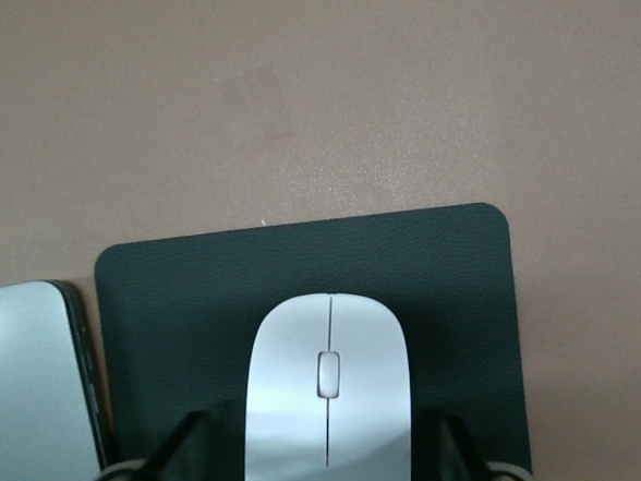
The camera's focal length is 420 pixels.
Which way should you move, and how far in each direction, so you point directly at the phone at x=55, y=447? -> 0.099m to the left; 0.003m down
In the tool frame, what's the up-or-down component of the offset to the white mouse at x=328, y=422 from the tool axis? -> 0.012m up
